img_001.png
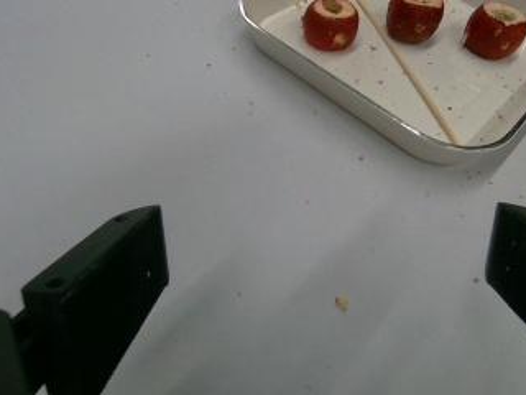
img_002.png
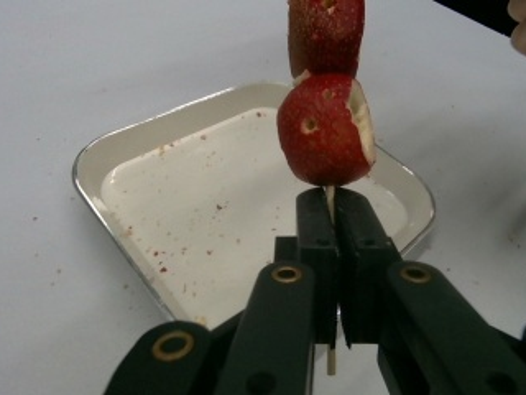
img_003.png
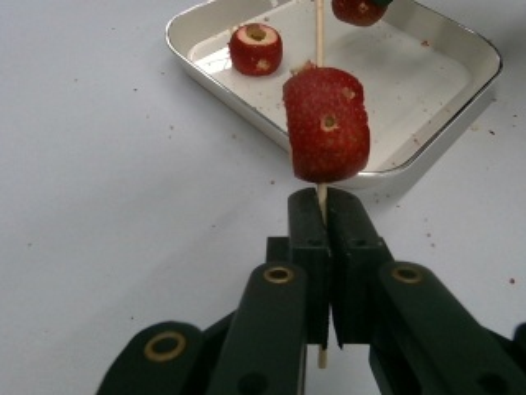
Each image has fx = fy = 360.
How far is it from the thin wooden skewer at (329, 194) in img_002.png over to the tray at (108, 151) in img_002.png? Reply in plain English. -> The thin wooden skewer at (329, 194) in img_002.png and the tray at (108, 151) in img_002.png are 0.15 m apart.
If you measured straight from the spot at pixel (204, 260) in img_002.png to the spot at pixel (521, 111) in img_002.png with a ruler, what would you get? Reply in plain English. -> Taking depth into account, the spot at pixel (204, 260) in img_002.png and the spot at pixel (521, 111) in img_002.png are 0.30 m apart.
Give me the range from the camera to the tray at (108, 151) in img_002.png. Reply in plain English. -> The estimated depth of the tray at (108, 151) in img_002.png from the camera is 0.20 m.
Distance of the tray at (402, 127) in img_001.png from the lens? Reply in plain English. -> The camera is separated from the tray at (402, 127) in img_001.png by 0.14 m.
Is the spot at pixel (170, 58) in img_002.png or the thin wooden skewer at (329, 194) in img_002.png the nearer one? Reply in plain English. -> Between the spot at pixel (170, 58) in img_002.png and the thin wooden skewer at (329, 194) in img_002.png, the one that comes first in depth is the thin wooden skewer at (329, 194) in img_002.png.
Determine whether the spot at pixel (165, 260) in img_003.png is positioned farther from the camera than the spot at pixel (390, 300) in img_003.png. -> Yep
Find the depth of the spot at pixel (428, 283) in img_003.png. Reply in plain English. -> Along the camera's viewing axis, the spot at pixel (428, 283) in img_003.png is 0.06 m out.
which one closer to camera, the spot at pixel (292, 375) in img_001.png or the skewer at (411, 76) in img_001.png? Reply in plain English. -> Of the skewer at (411, 76) in img_001.png and the spot at pixel (292, 375) in img_001.png, the one nearer the lens is the spot at pixel (292, 375) in img_001.png.
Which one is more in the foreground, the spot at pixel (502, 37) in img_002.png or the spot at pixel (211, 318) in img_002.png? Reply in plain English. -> Between the spot at pixel (502, 37) in img_002.png and the spot at pixel (211, 318) in img_002.png, the one more in the foreground is the spot at pixel (211, 318) in img_002.png.
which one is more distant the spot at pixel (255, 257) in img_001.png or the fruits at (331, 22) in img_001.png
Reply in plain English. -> Comparing the spot at pixel (255, 257) in img_001.png with the fruits at (331, 22) in img_001.png, the object at greater depth is the fruits at (331, 22) in img_001.png.
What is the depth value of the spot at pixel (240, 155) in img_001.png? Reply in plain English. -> The camera sees the spot at pixel (240, 155) in img_001.png at a depth of 0.15 m.
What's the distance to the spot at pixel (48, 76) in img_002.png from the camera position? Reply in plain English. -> Measured from the camera, the spot at pixel (48, 76) in img_002.png is 0.26 m away.
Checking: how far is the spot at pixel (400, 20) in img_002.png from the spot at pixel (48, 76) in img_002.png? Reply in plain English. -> Between the spot at pixel (400, 20) in img_002.png and the spot at pixel (48, 76) in img_002.png, the distance is 0.36 m.
